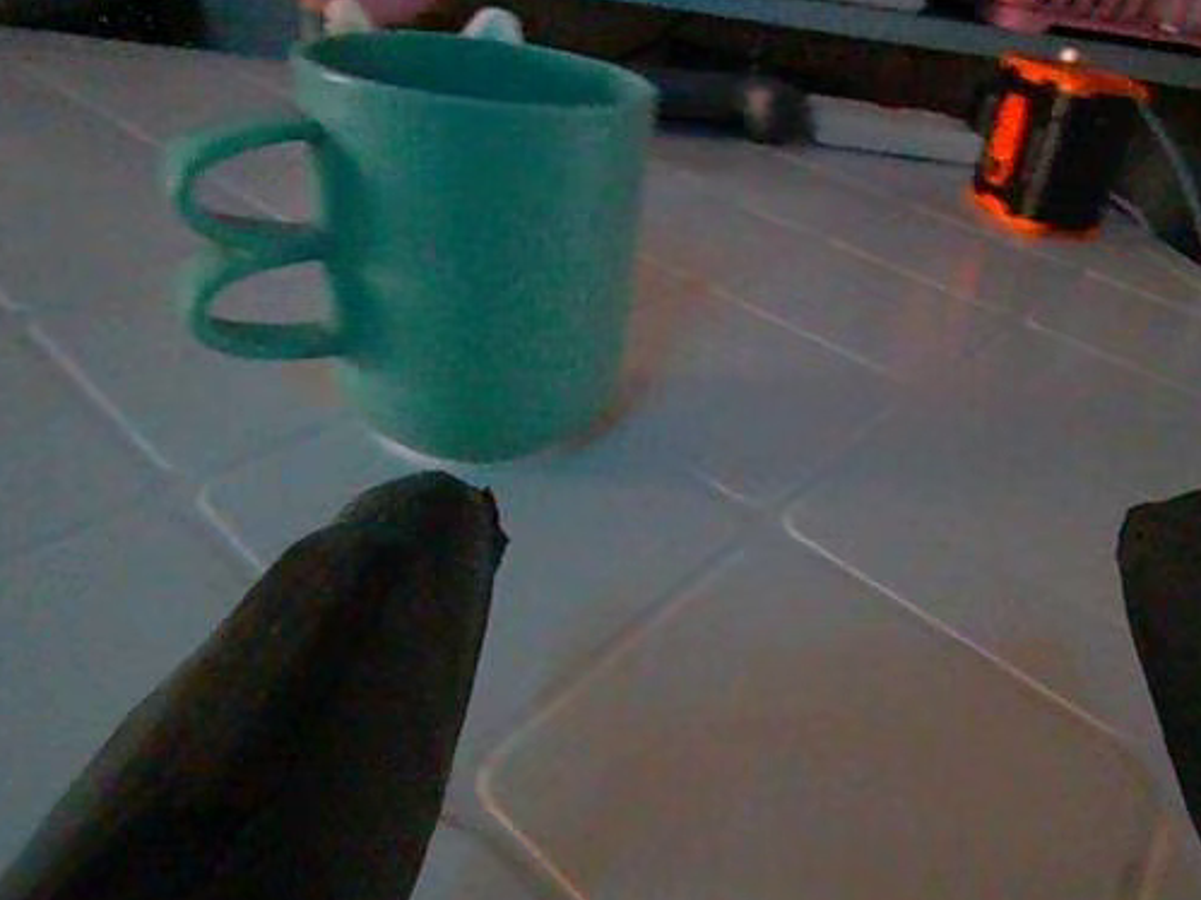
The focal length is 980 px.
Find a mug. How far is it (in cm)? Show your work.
Position in the image: (468, 232)
Edges: (175, 206), (633, 263)
Apparent span = sqrt((633 - 175)**2 + (263 - 206)**2) = 462 px
Real span ~ 9.7 cm
Distance = focal length * real span / apparent span = 980 * 9.7 / 462 = 20.6 cm
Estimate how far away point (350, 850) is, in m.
0.067
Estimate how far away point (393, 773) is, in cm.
7.3
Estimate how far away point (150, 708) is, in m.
0.062
